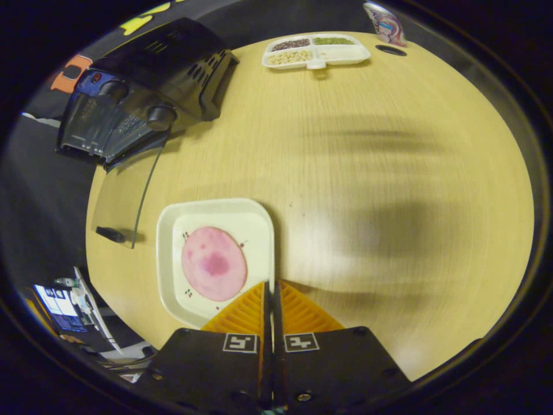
What's the distance from my viewpoint to pixel <263, 72>? Answer in centimetres.
20.6
Say how much deeper pixel <127, 185> sits than pixel <182, 204>. Answer in centimetres.
9.7
What distance is pixel <123, 217> from the camera at? Answer in centimetres.
27.2
Is pixel <201, 271> less than 40 centimetres away from where the picture was taken?
yes
